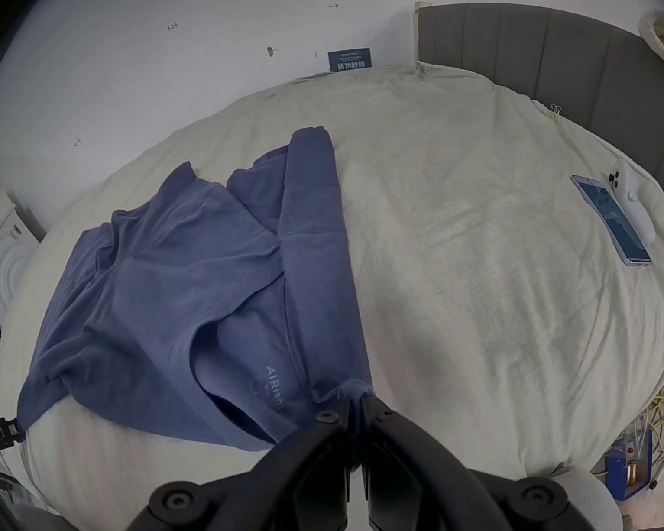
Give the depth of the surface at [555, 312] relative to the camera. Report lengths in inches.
5.3 inches
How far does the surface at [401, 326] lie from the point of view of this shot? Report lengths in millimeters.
157 millimeters
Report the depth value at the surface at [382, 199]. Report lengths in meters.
0.233 meters
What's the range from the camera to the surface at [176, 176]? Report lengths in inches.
13.0 inches
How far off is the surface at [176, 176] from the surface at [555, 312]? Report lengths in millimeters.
493 millimeters
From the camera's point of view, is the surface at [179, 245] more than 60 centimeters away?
No
